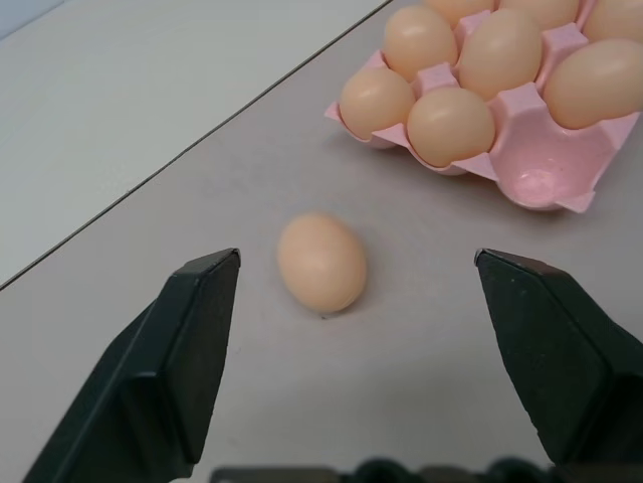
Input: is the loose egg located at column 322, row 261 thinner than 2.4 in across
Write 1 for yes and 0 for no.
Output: 1
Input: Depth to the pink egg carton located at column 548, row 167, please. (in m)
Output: Around 0.185 m.
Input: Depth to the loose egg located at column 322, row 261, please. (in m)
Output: Around 0.165 m.
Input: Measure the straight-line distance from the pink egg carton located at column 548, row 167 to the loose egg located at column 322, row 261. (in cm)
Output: Around 11.7 cm.
